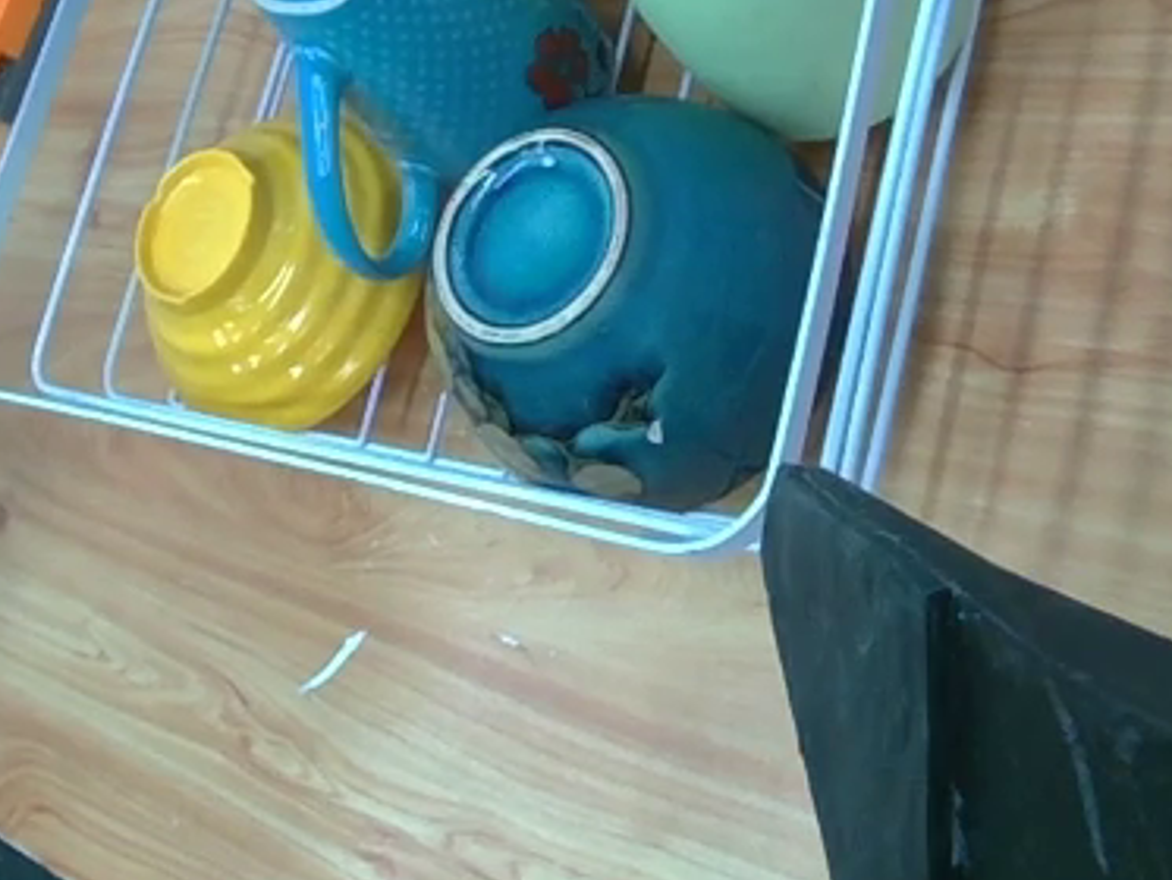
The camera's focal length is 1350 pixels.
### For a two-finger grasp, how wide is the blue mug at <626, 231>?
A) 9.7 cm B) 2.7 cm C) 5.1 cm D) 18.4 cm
A)

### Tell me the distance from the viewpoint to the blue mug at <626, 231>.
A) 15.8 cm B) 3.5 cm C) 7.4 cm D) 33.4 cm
D)

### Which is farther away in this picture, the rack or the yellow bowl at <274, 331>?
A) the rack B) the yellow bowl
A)

